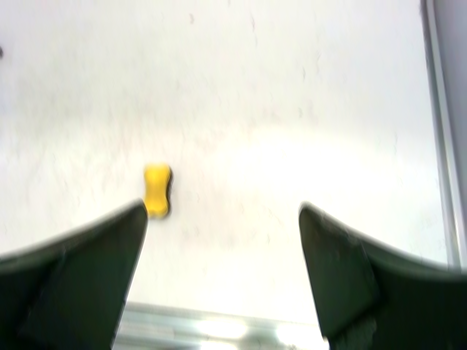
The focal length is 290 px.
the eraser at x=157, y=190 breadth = 36 mm.
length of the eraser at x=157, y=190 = 71 mm.
